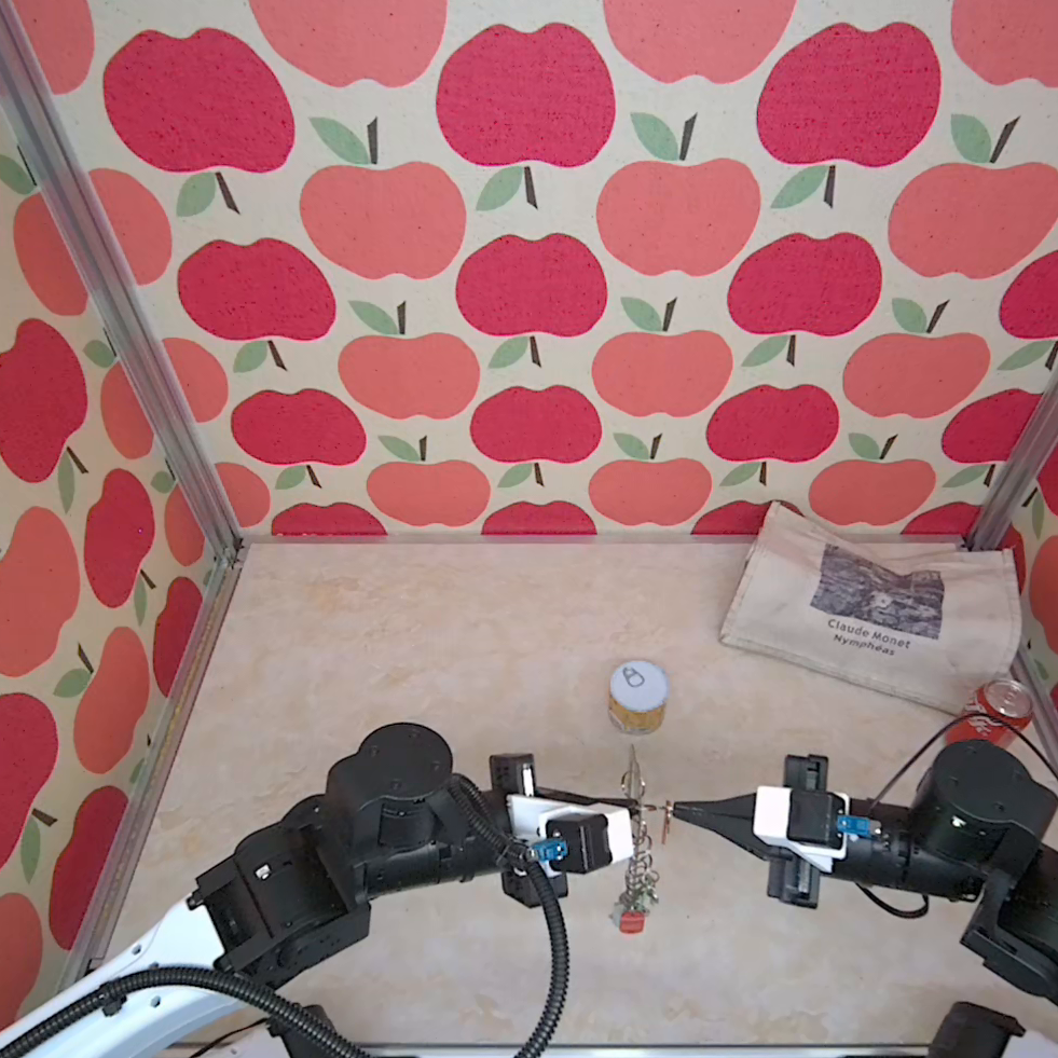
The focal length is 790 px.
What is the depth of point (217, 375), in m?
1.068
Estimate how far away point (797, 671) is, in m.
1.078
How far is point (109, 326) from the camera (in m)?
0.972
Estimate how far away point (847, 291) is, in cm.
98.8
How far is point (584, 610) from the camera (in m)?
1.152
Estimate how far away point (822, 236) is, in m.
0.935
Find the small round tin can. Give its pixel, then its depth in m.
(639, 690), 0.995 m
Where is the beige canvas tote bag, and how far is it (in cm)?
(931, 621), 101.9 cm
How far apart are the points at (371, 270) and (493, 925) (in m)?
0.787
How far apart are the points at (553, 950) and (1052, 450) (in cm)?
103.8
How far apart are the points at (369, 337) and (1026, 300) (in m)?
0.831
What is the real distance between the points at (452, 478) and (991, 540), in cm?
85.0
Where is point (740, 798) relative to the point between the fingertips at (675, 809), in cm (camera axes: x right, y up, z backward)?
4.3, 1.3, 2.0
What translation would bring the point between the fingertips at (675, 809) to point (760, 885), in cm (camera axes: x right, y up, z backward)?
6.1, -5.5, 0.4
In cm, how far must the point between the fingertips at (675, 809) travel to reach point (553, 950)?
17.2
